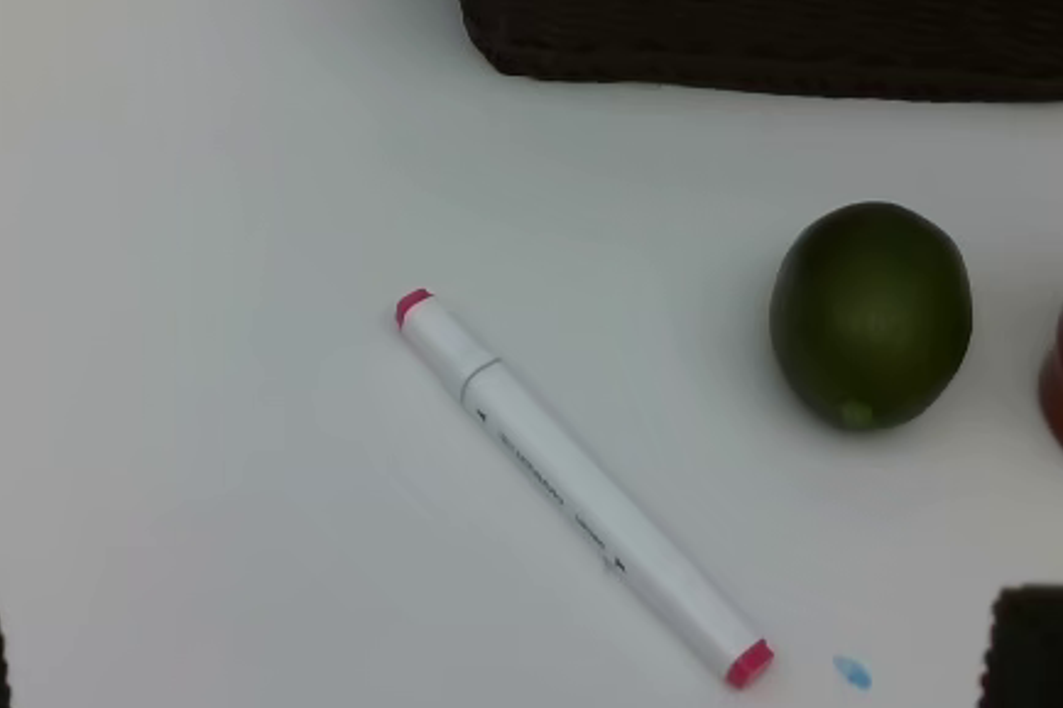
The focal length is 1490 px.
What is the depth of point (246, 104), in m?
0.544
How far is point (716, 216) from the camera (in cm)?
53.5
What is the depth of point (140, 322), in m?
0.477
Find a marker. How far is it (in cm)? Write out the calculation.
Location: (633, 547)
Opposite edges: (401, 300), (756, 677)
Size in pixels = √((756 − 401)² + (677 − 300)²) = 518 px
True size ≈ 15.8 cm
Depth = focal length × true size ÷ size in pixels = 1490 × 15.8 ÷ 518 = 45.4 cm
